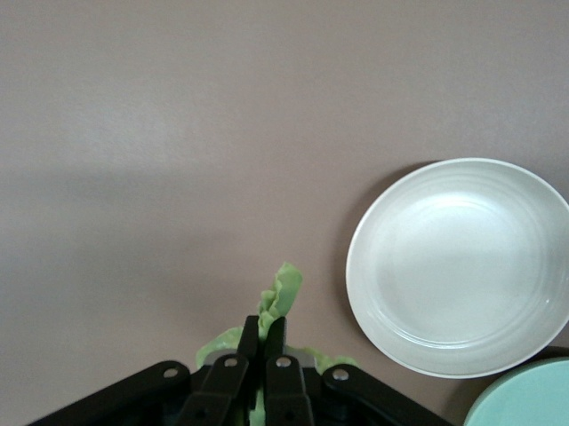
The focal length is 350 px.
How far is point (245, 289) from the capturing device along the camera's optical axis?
1.105ft

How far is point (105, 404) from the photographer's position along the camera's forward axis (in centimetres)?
9.4

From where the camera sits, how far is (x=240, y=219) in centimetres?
32.4

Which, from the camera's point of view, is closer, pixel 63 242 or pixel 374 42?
pixel 374 42

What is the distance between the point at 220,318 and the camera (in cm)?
34.4

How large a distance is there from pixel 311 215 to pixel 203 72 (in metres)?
0.160

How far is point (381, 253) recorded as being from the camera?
1.020 feet

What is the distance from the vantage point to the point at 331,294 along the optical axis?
0.330 meters

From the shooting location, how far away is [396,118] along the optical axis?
297mm

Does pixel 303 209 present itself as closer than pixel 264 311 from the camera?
No

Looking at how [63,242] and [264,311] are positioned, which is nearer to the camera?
[264,311]

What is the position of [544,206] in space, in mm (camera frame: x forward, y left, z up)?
(281, -212, 9)

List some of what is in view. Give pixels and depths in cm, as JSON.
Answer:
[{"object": "beige-pink plate", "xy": [462, 265], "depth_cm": 31.0}, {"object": "lettuce", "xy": [281, 296], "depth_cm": 16.1}]

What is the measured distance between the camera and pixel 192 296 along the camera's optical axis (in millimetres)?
343

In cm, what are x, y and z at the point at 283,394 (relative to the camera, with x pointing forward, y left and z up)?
(9.4, 0.1, -4.9)

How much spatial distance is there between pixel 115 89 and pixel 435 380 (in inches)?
16.22

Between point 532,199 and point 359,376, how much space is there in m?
0.259

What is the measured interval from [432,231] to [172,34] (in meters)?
0.287
